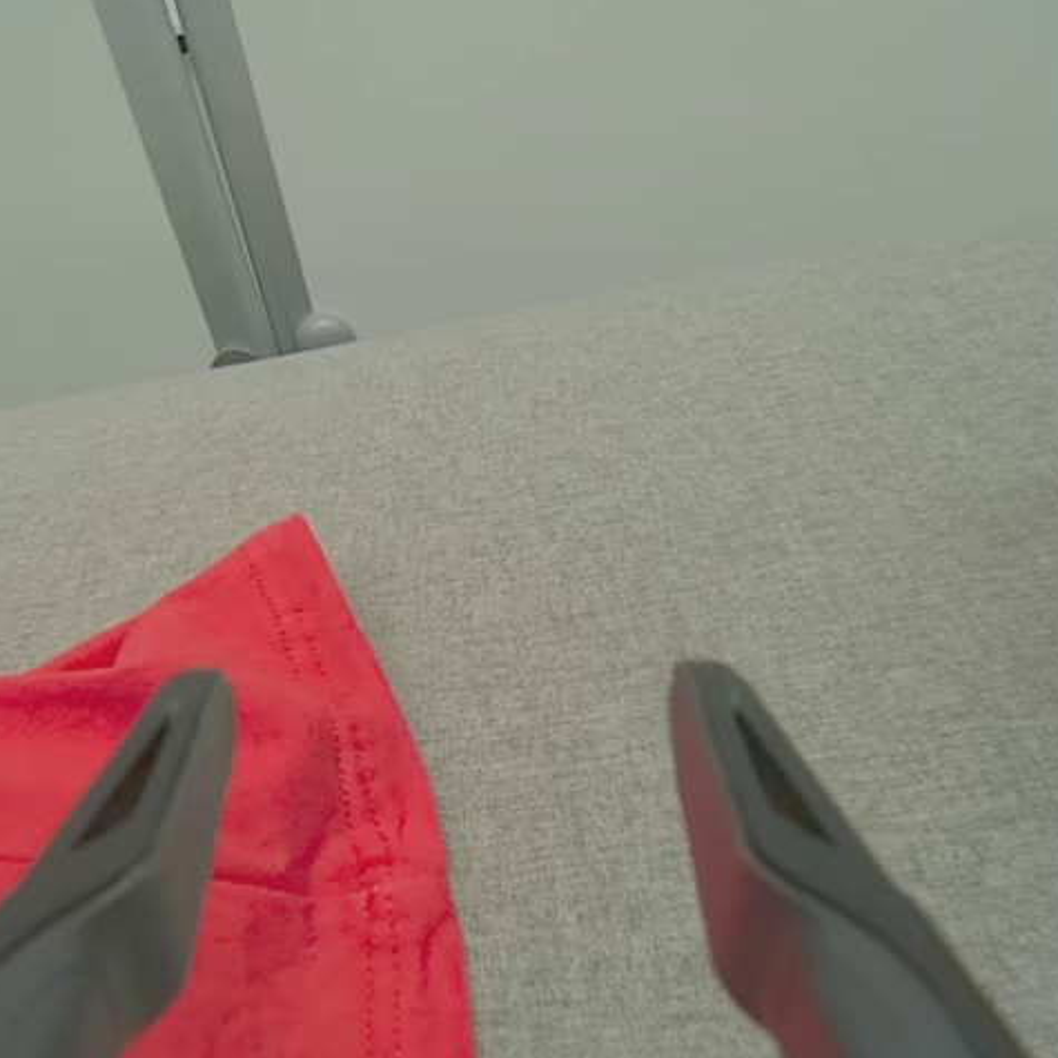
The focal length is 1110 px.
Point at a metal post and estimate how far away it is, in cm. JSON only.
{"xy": [165, 83], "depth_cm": 63.9}
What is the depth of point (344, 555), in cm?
29.1
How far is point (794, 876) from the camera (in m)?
0.08
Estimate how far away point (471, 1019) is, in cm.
18.5
